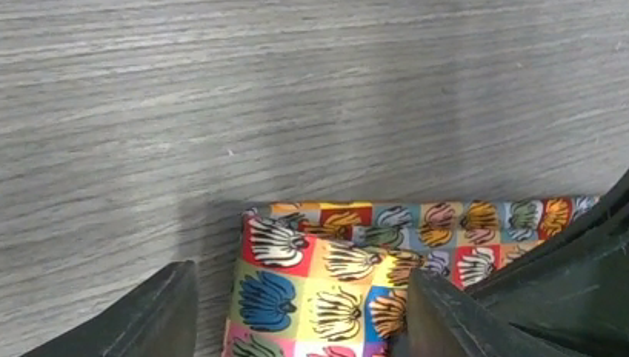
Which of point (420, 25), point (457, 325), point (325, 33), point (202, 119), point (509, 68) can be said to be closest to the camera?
point (457, 325)

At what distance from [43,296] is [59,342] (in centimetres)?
9.6

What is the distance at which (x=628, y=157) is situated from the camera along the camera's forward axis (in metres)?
0.335

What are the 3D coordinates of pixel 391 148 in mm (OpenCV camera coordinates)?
(29, -11, 250)

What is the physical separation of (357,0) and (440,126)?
6.1 cm

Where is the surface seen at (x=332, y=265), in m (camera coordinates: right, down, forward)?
(0.005, 0.025, 0.190)

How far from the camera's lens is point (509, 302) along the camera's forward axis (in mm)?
191

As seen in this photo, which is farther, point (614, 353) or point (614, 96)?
point (614, 96)

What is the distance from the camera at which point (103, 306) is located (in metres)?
0.194

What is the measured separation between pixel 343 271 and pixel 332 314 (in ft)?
0.042

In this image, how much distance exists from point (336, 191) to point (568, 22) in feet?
0.480

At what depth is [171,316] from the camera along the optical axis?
0.393 ft

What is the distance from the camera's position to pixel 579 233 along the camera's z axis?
0.650 feet

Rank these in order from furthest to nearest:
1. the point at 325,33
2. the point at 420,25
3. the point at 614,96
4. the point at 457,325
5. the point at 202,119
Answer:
1. the point at 614,96
2. the point at 420,25
3. the point at 325,33
4. the point at 202,119
5. the point at 457,325

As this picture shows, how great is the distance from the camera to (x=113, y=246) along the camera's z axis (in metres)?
0.195

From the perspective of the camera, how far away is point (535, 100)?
0.293 m

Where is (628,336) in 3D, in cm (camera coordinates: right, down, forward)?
(8.7, 4.4, 18.3)

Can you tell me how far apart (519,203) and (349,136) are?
0.092 metres

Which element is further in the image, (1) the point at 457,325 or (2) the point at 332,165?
(2) the point at 332,165

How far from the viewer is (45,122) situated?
0.182 meters

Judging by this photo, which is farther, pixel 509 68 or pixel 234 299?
pixel 509 68

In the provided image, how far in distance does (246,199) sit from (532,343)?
135mm

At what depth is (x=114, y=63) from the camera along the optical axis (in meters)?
0.192
